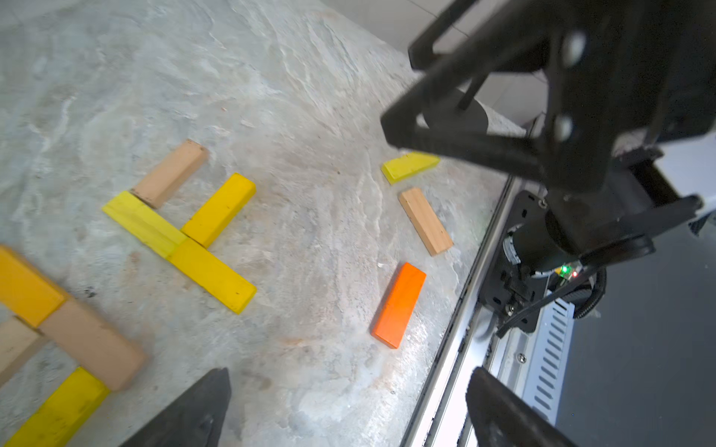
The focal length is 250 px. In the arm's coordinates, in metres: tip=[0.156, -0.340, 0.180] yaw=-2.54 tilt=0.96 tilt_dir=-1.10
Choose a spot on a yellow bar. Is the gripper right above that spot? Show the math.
Yellow bar: at (192, 258)
Spot straight below the gripper: (316, 373)
Error right in the picture ≈ -0.133 m
Error up in the picture ≈ 0.098 m
Picture right, in the arm's axes = (cos(yaw), sin(yaw)) = (cos(-2.54), sin(-2.54)) = (-0.824, -0.566)
Picture up, in the arm's axes = (-sin(yaw), cos(yaw)) = (0.566, -0.824)
Move = error right * picture right + error up * picture up = -0.133 * (-0.824, -0.566) + 0.098 * (0.566, -0.824) = (0.165, -0.005) m
Target = tip + move = (0.156, -0.340) + (0.165, -0.005) = (0.321, -0.345) m
Length of the move = sqrt(0.165^2 + (-0.005)^2) = 0.165 m
Lined up (within 0.02 m)? 0.165 >= 0.02, so no
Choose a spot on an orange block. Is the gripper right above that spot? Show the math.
Orange block: at (389, 329)
Spot straight below the gripper: (316, 373)
Error right in the picture ≈ 0.074 m
Error up in the picture ≈ 0.038 m
Picture right, in the arm's axes = (cos(yaw), sin(yaw)) = (cos(-2.54), sin(-2.54)) = (-0.824, -0.566)
Picture up, in the arm's axes = (-sin(yaw), cos(yaw)) = (0.566, -0.824)
Move = error right * picture right + error up * picture up = 0.074 * (-0.824, -0.566) + 0.038 * (0.566, -0.824) = (-0.039, -0.073) m
Target = tip + move = (0.156, -0.340) + (-0.039, -0.073) = (0.117, -0.413) m
Length of the move = sqrt((-0.039)^2 + (-0.073)^2) = 0.083 m
Lined up (within 0.02 m)? 0.083 >= 0.02, so no
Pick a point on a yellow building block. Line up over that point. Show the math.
Yellow building block: at (125, 208)
Spot straight below the gripper: (316, 373)
Error right in the picture ≈ -0.208 m
Error up in the picture ≈ 0.145 m
Picture right, in the arm's axes = (cos(yaw), sin(yaw)) = (cos(-2.54), sin(-2.54)) = (-0.824, -0.566)
Picture up, in the arm's axes = (-sin(yaw), cos(yaw)) = (0.566, -0.824)
Move = error right * picture right + error up * picture up = -0.208 * (-0.824, -0.566) + 0.145 * (0.566, -0.824) = (0.253, -0.002) m
Target = tip + move = (0.156, -0.340) + (0.253, -0.002) = (0.409, -0.342) m
Length of the move = sqrt(0.253^2 + (-0.002)^2) = 0.253 m
Lined up to begin with (within 0.02 m)? 0.253 >= 0.02, so no
